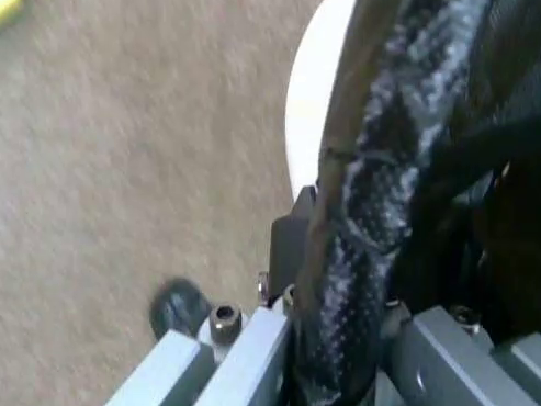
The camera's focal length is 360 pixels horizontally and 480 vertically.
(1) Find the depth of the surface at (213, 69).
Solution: 427 millimetres
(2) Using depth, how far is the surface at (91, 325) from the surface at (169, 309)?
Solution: 78 millimetres
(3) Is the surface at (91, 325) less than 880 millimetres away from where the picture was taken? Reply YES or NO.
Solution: YES
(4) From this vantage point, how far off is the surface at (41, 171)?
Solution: 361 millimetres
